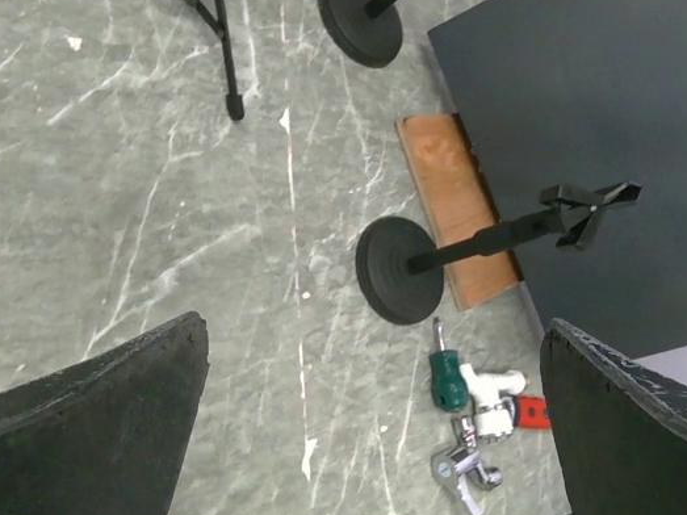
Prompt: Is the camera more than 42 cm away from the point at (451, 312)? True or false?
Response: true

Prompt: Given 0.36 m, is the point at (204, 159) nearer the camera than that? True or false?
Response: false

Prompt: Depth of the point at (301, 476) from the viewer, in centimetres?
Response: 45.6

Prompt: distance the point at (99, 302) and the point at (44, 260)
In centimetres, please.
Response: 4.3

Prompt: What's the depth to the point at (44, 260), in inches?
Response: 15.0

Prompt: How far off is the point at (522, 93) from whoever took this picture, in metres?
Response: 0.617

